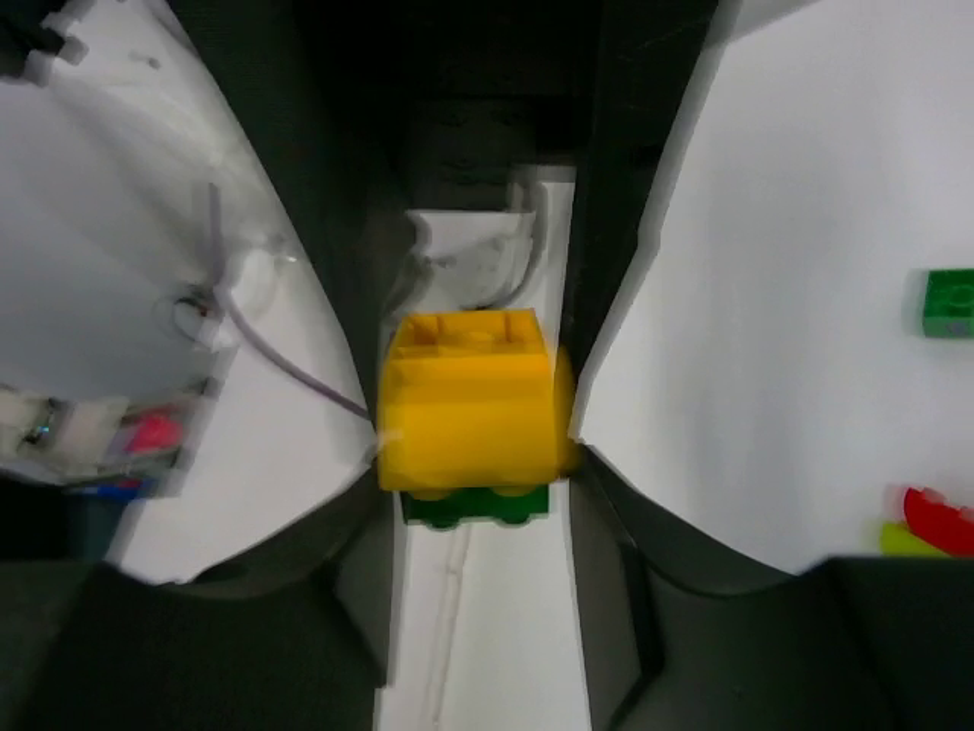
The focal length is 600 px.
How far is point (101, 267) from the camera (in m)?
1.239
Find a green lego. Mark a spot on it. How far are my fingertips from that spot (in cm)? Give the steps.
Where the fingertips would meet: pixel (486, 460), depth ≈ 14.9 cm
Green lego: pixel (467, 503), depth ≈ 11.7 cm
Ahead = object depth - fingertip depth = 11.7 - 14.9 = -3.2 cm
Right of the fingertips ≈ -0.3 cm
Down from the fingertips ≈ 0.4 cm
Total distance = √(ahead² + right² + down²) = √((-3.2)² + (-0.3)² + 0.4²) = 3.2 cm
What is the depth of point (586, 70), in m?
0.123
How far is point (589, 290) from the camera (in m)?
0.125
